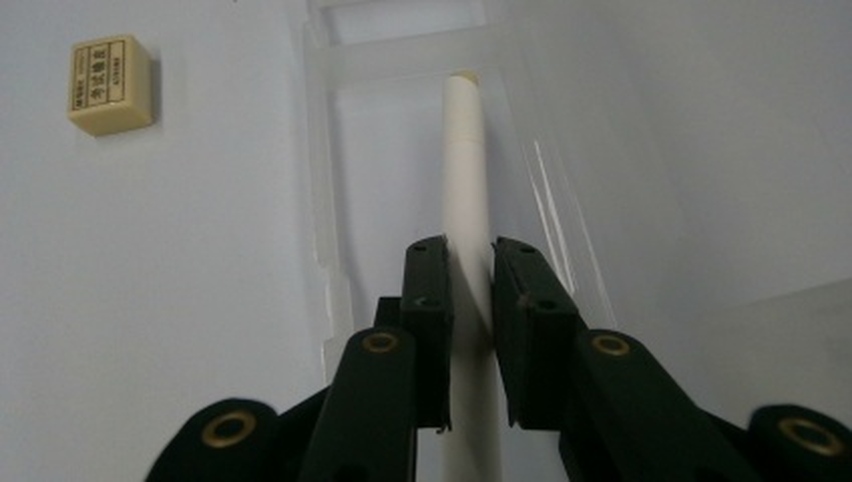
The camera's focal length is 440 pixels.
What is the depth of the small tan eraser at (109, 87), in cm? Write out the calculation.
Physical size ≈ 3.5 cm
Endpoints: (107, 39), (111, 134)
Size in pixels = sqrt((111 - 107)^2 + (134 - 39)^2) = 95 px
Depth = focal length * physical size / size in pixels = 440 * 3.5 / 95 = 16.2 cm
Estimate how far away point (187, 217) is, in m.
0.148
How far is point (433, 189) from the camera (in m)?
0.149
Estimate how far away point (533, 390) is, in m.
0.070
